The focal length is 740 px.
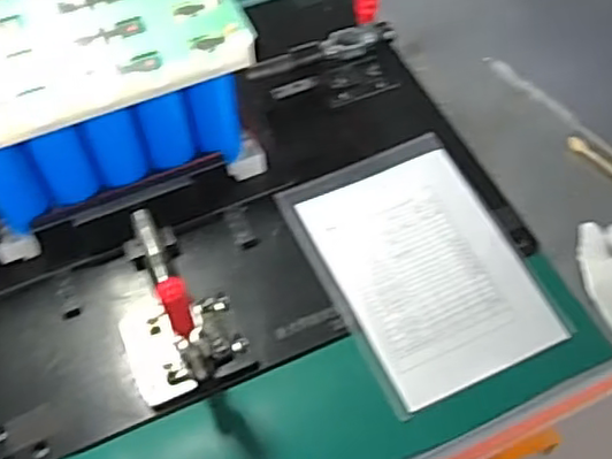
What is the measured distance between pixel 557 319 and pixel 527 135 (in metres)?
0.182

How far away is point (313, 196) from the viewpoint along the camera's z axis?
0.678 metres

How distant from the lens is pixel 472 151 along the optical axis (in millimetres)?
701

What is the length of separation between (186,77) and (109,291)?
0.195m

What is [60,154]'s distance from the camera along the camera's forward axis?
0.578 m

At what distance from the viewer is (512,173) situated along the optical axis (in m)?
0.679

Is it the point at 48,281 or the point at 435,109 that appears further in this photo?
the point at 435,109

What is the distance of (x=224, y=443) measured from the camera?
0.564 meters

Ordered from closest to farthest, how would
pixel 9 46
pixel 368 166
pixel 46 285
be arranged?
pixel 9 46 < pixel 46 285 < pixel 368 166

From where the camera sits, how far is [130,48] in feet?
1.843

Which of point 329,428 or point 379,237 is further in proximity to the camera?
point 379,237

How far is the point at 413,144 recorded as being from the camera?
2.293 ft

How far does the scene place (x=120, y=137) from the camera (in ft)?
1.939

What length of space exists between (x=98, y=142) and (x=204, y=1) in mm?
139

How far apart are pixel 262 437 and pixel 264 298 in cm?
11.4

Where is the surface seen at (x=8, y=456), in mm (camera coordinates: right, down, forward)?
(-219, 167, 557)

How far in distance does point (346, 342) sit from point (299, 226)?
0.117 m

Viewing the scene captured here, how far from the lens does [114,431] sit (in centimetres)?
56.8

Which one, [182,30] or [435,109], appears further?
[435,109]

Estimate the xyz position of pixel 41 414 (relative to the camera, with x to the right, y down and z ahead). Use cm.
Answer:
(-20.1, 14.1, 57.5)

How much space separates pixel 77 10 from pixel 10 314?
252mm

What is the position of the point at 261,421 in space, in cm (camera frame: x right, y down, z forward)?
(-3.4, 14.8, 57.5)

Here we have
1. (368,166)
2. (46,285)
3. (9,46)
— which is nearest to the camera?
(9,46)
